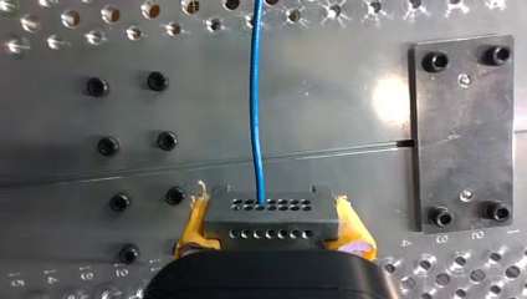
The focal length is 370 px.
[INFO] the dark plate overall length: 9.9 centimetres.
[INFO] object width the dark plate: 5.1 centimetres.
